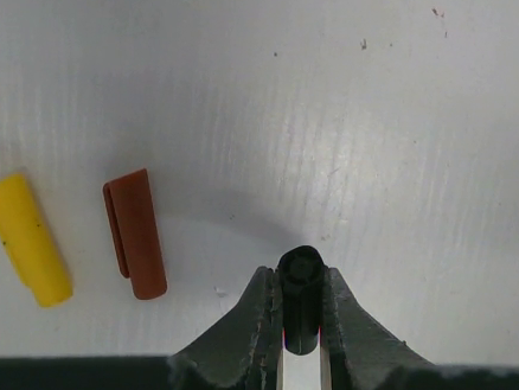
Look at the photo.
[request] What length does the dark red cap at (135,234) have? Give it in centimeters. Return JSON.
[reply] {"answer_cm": 4.1}
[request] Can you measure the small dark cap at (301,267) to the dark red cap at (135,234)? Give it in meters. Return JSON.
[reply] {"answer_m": 0.055}
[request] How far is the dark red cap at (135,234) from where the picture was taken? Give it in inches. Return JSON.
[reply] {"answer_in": 5.7}
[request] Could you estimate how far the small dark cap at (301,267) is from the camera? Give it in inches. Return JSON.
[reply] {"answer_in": 5.0}
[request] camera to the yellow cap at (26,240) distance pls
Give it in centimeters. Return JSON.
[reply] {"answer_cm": 13.9}
